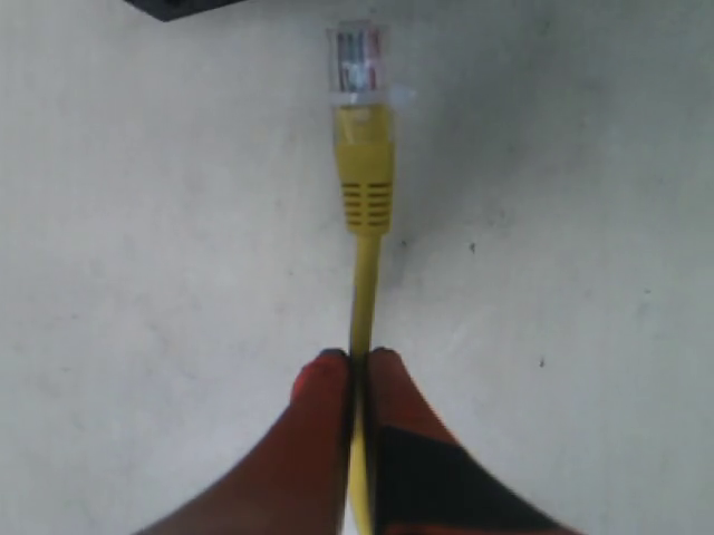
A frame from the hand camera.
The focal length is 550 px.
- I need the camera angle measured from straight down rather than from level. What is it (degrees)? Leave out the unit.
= 9
